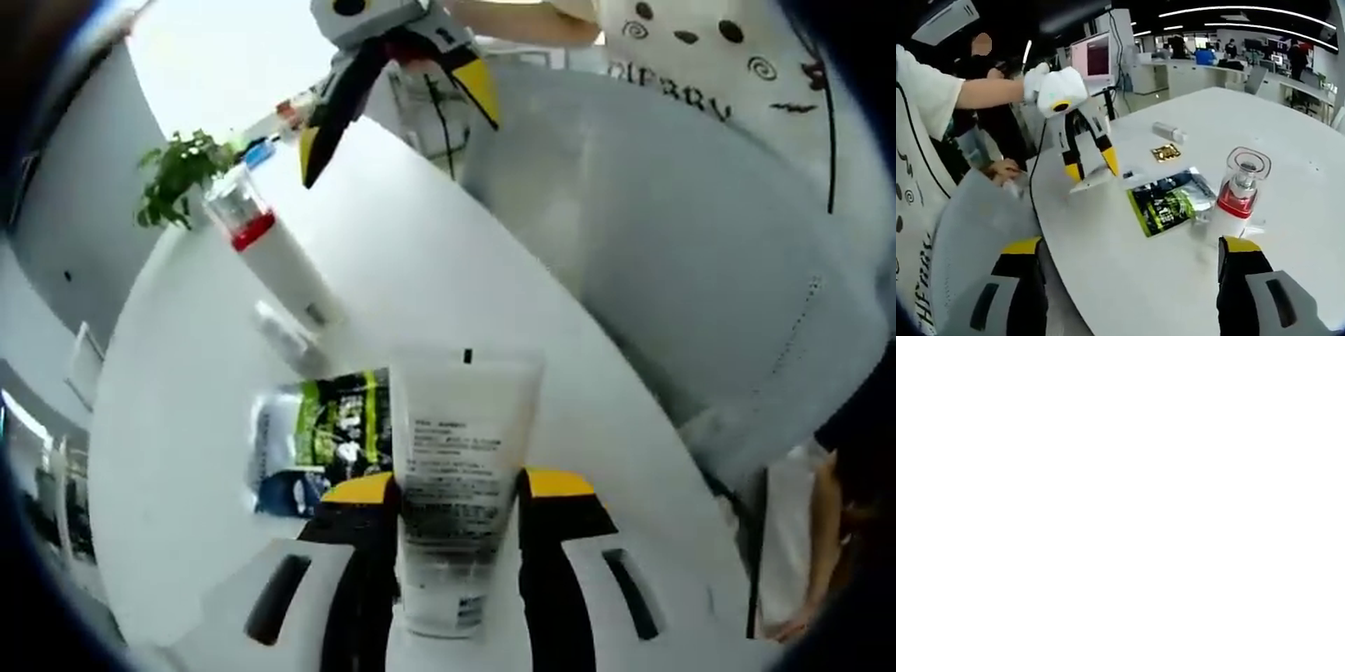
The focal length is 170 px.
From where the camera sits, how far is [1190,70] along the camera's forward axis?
218.6 cm

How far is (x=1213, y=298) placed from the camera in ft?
0.503

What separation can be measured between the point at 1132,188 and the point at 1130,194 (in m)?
0.016

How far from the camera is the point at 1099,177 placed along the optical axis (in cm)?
27.4

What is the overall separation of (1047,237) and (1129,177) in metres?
0.215

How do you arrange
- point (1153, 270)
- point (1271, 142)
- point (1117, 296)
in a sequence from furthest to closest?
point (1271, 142)
point (1153, 270)
point (1117, 296)

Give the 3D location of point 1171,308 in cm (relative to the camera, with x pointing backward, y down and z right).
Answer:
(-16.0, 18.1, 6.1)

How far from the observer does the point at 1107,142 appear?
271mm

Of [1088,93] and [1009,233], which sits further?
[1009,233]

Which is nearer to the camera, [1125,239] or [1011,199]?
[1125,239]

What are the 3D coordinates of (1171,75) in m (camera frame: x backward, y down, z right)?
(-2.552, -1.585, 0.851)

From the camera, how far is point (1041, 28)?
0.664 meters

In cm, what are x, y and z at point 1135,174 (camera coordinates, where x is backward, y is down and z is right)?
(-39.0, 1.5, 3.4)

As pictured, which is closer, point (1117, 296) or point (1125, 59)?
point (1117, 296)

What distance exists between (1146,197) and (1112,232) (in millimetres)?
95

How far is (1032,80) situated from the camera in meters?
0.195

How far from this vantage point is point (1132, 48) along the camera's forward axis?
10.322ft

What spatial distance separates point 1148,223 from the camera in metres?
0.278

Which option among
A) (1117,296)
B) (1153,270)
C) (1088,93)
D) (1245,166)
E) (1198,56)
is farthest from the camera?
(1198,56)

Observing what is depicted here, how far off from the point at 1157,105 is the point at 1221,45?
509.4 centimetres

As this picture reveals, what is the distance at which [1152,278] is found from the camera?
0.665 ft

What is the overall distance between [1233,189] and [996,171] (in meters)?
0.830

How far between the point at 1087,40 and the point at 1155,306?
936 mm
